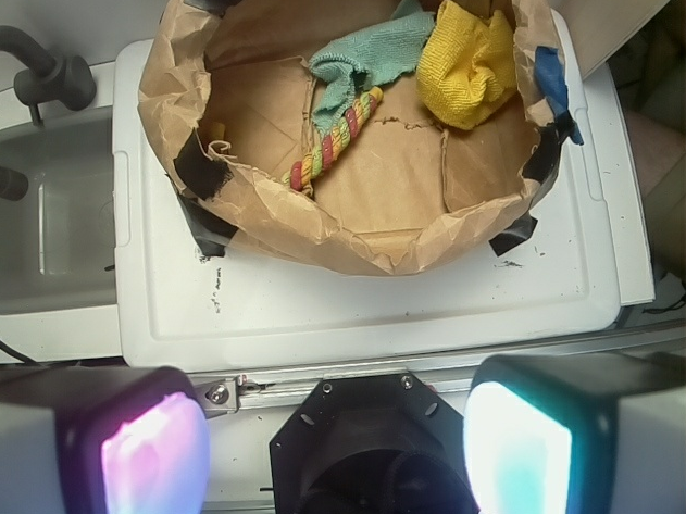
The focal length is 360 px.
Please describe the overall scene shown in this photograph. An open container holding two cloths and a twisted multicoloured rope rests on a white surface, with pieces of tape attached around its rim. A grey sink with a dark faucet is visible on the left. Parts of the gripper, with two brightly lit ends, appear along the bottom edge.
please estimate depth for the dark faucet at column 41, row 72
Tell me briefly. Along the camera's viewing axis, the dark faucet at column 41, row 72 is 26.8 cm out.
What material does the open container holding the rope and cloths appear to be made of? Brown paper
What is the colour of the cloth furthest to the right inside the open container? Yellow
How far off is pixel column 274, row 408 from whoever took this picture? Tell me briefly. The estimated depth of pixel column 274, row 408 from the camera is 27.5 cm.
